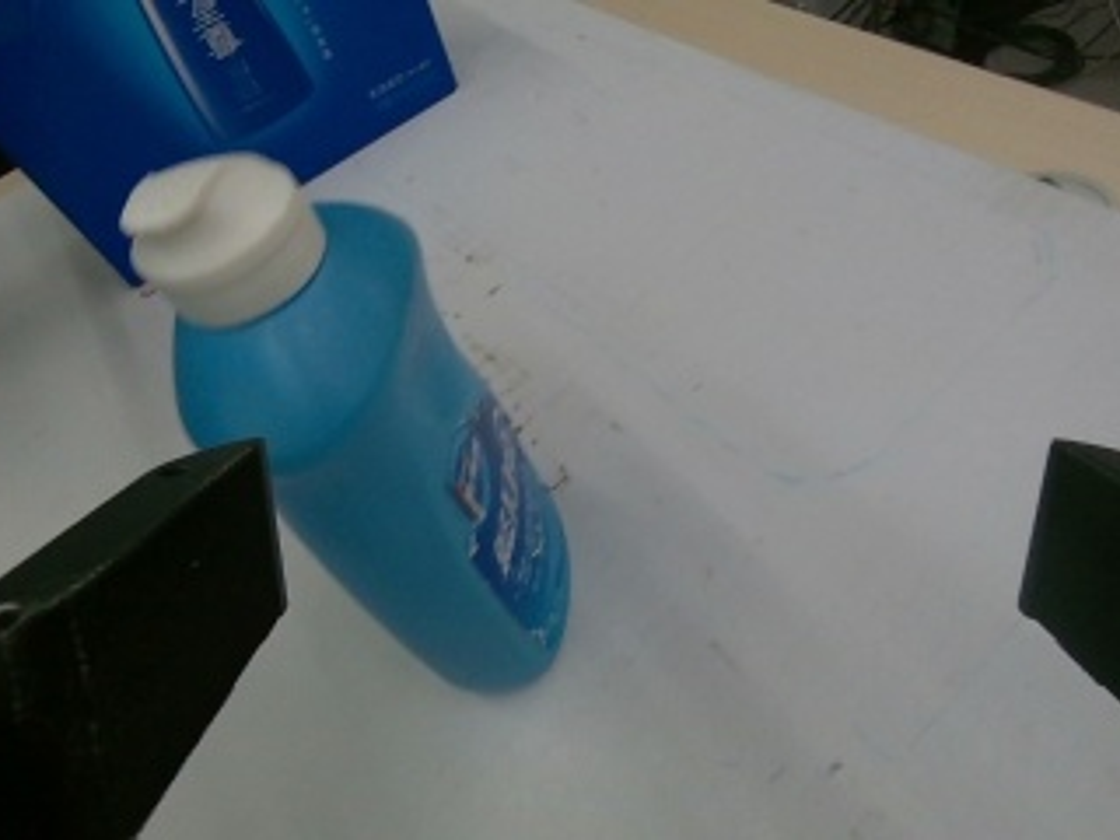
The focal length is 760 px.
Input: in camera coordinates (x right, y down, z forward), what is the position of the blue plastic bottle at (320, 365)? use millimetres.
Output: [-52, -11, 153]
